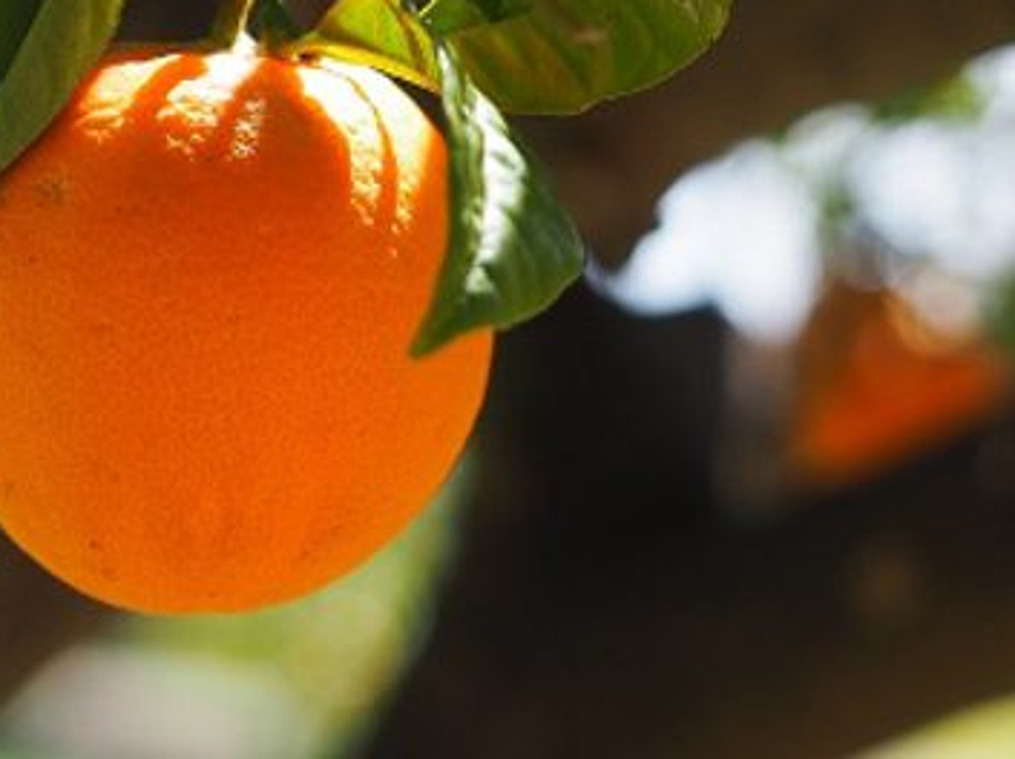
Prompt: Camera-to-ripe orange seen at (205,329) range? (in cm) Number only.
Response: 60.4

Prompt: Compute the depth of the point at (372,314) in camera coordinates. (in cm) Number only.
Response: 60.5

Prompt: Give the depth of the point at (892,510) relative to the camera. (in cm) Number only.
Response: 110.0

